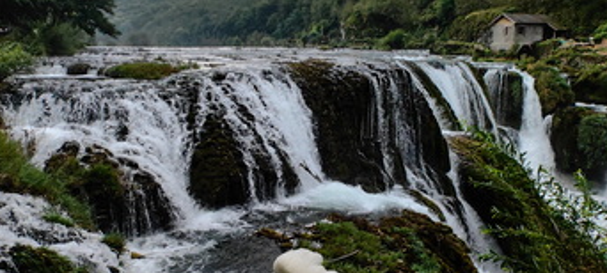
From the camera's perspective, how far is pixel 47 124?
753cm

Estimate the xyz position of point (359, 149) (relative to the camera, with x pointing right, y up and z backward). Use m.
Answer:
(1.42, -0.35, -10.65)

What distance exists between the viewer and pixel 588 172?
618 inches

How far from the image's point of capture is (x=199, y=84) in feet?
29.4

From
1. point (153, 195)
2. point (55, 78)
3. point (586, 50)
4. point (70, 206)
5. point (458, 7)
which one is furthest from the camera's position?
point (458, 7)

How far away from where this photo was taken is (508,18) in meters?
28.9

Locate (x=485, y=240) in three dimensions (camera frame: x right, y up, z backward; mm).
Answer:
(3997, -2299, -9174)

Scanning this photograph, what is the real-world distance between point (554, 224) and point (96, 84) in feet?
29.9

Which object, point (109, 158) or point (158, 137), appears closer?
point (109, 158)

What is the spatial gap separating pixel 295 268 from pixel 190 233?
2476mm

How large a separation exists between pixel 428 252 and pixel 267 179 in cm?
354

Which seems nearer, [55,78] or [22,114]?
[22,114]

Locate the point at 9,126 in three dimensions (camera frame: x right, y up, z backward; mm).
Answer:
(-5169, 165, -7139)

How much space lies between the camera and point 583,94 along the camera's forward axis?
1779cm

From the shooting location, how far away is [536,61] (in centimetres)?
2045

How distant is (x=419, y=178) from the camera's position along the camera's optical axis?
10906mm

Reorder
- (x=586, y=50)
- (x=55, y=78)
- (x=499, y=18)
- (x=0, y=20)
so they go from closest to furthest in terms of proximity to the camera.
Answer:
(x=55, y=78)
(x=0, y=20)
(x=586, y=50)
(x=499, y=18)

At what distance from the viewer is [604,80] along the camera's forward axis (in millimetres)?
17321

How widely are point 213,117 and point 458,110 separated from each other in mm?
10465

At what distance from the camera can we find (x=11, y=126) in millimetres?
7174

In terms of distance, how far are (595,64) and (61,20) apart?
24.7 m

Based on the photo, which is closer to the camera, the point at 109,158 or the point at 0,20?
the point at 109,158

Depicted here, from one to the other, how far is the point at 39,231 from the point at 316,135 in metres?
6.63
